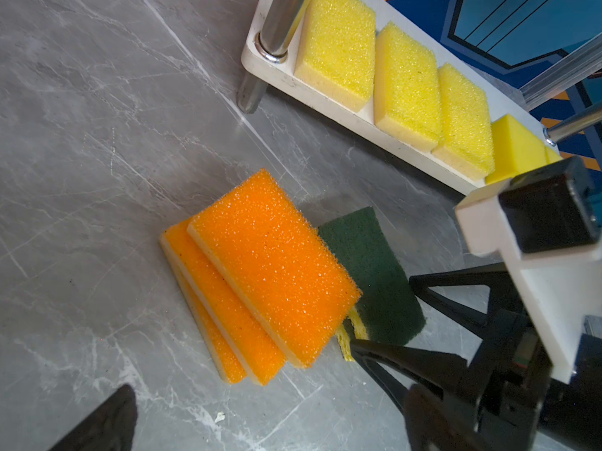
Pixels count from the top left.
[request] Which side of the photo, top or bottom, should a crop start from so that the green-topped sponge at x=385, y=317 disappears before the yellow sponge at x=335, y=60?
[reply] bottom
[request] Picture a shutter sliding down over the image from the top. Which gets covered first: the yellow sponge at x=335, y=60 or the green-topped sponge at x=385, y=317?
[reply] the yellow sponge
